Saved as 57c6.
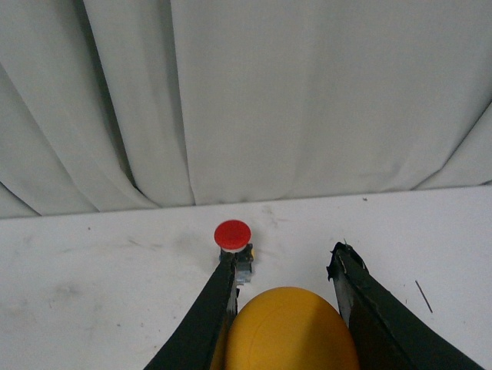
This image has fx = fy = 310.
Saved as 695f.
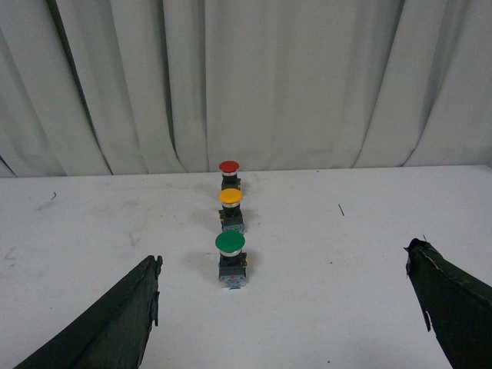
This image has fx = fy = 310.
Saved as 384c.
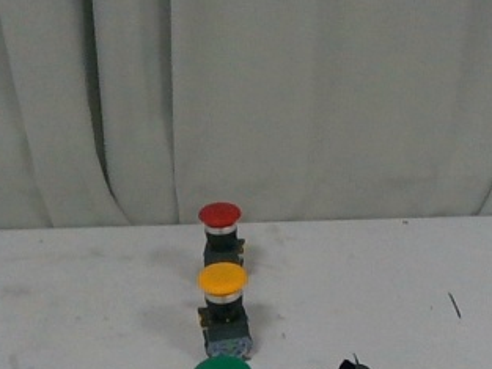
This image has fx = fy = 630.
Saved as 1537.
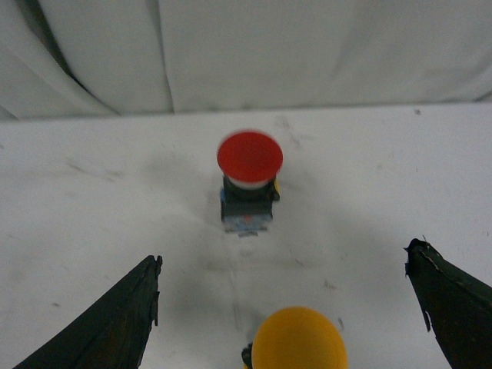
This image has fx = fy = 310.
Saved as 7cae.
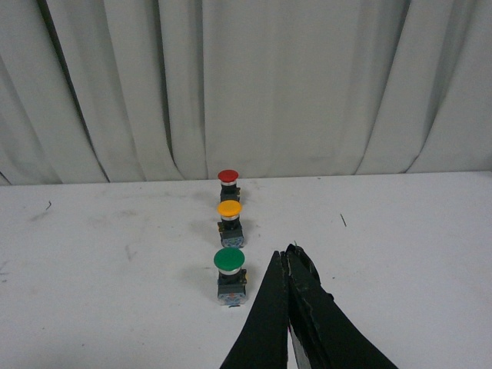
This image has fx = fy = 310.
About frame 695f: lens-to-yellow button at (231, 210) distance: 48cm
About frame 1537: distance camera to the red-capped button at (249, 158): 17cm
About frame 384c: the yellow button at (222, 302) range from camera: 46cm
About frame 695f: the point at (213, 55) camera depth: 54cm
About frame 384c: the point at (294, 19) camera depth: 57cm
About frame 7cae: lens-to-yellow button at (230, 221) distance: 47cm
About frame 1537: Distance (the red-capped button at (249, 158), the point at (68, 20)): 15cm
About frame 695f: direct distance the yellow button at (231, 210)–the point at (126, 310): 41cm
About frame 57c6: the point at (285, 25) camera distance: 26cm
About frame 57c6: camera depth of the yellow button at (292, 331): 8cm
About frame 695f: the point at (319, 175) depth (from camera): 68cm
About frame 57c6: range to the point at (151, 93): 29cm
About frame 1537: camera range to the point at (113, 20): 20cm
